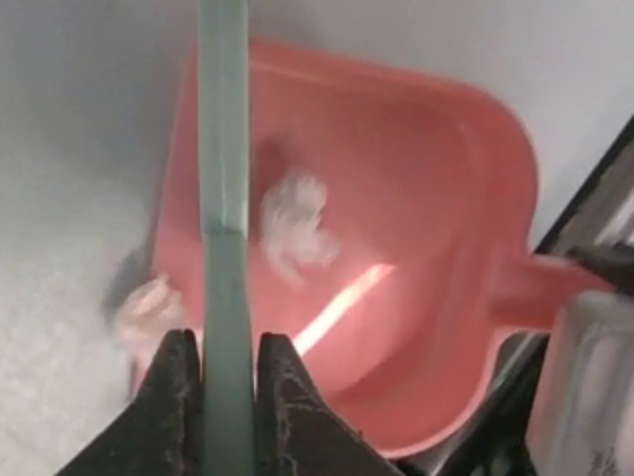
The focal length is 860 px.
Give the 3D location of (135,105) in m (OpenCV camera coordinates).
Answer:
(-0.061, -0.044, 0.284)

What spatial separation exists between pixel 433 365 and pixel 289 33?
5.33 inches

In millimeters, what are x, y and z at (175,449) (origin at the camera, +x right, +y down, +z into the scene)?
(-15, 22, 88)

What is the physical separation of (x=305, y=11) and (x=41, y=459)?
18.6 centimetres

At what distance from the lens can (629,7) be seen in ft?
1.426

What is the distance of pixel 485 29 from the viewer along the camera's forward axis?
37.7cm

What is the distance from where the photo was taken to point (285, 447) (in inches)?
3.54

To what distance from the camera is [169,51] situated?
28.8 cm

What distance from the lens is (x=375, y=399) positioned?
12.98 inches

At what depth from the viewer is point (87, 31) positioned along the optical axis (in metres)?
0.269

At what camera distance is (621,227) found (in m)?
0.464

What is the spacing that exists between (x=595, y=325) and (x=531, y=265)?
141 mm

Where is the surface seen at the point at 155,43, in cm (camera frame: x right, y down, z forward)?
(-5.5, -6.5, 28.4)

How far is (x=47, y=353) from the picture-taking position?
283mm

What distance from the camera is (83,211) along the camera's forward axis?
281mm

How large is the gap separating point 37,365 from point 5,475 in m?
0.039

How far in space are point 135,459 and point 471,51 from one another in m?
0.318
